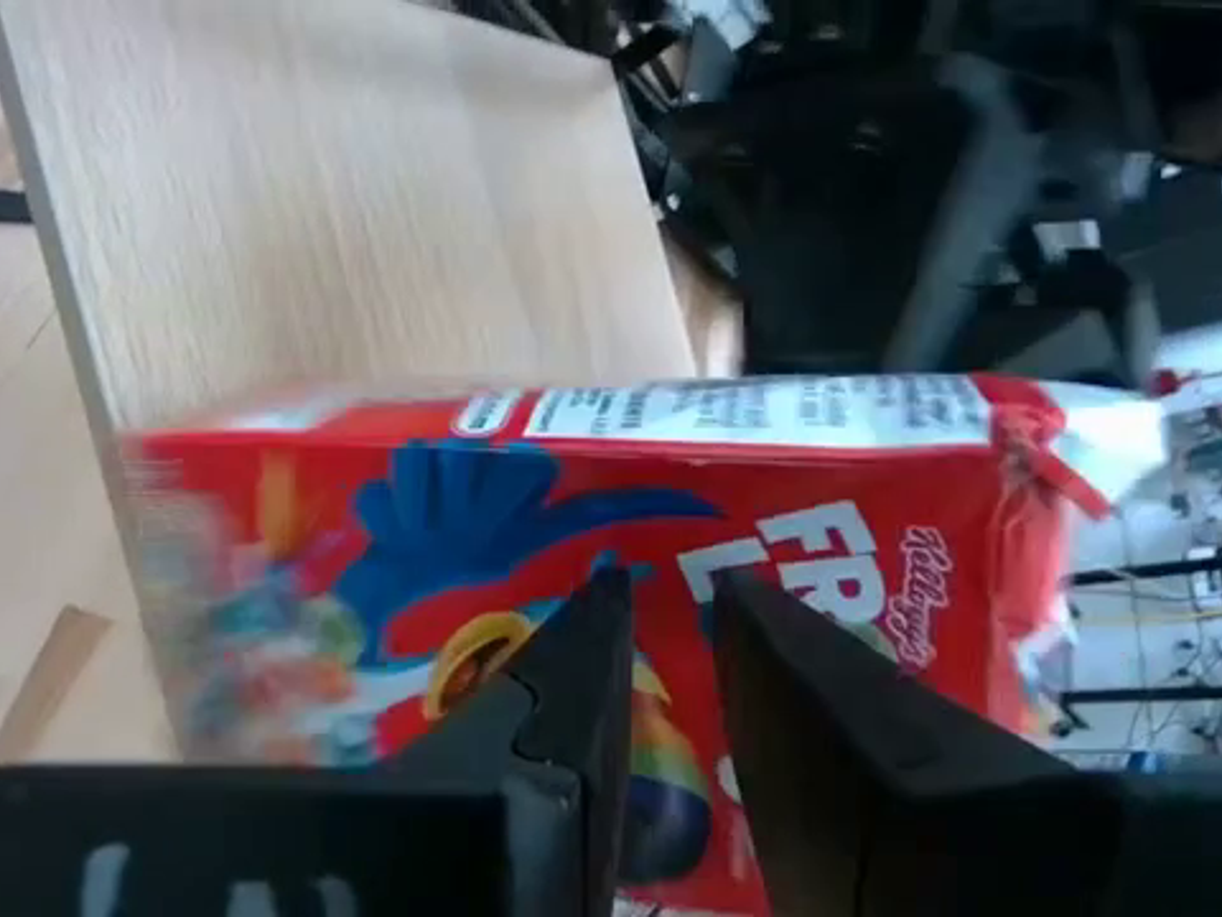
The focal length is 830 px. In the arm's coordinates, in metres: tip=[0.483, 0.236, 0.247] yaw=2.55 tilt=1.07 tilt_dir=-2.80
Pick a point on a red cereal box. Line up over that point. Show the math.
Red cereal box: at (372, 531)
Spot straight below the gripper: (672, 608)
Offset right in the picture ≈ -0.026 m
Offset up in the picture ≈ 0.013 m
Picture right, in the arm's axes = (cos(yaw), sin(yaw)) = (cos(2.55), sin(2.55)) = (-0.830, 0.558)
Picture up, in the arm's axes = (-sin(yaw), cos(yaw)) = (-0.558, -0.830)
Move = offset right × picture right + offset up × picture up = -0.026 × (-0.830, 0.558) + 0.013 × (-0.558, -0.830) = (0.014, -0.025) m
New position = tip + move = (0.483, 0.236) + (0.014, -0.025) = (0.497, 0.211) m
Distance to move = √(0.014² + (-0.025)²) = 0.029 m
Already lined up (within 0.02 m)? 0.029 ≥ 0.02, so no
